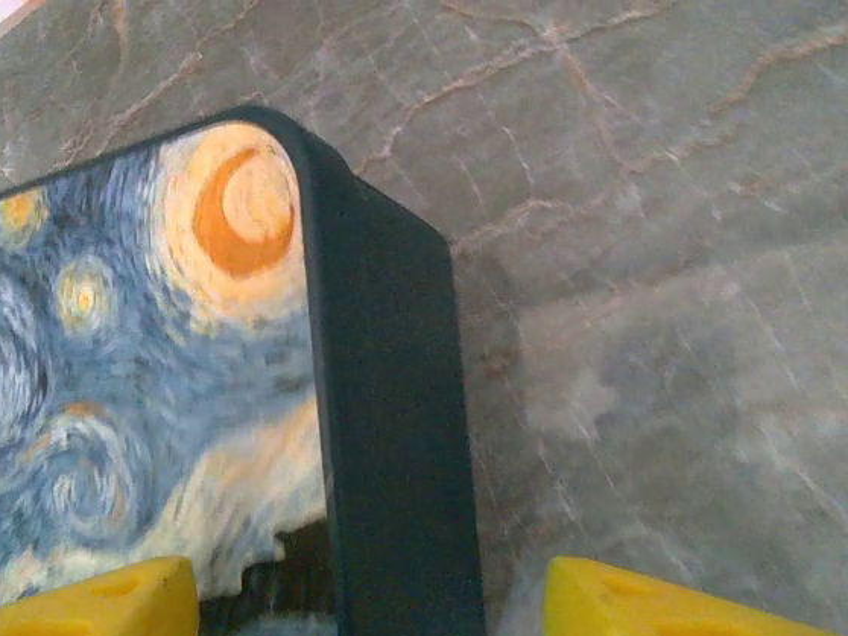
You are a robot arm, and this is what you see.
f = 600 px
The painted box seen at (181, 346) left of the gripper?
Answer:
Yes
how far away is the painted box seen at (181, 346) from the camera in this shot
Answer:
Approx. 3.8 in
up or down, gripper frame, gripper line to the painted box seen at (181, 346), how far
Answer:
1.3 in up
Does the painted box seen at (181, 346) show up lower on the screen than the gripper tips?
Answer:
No
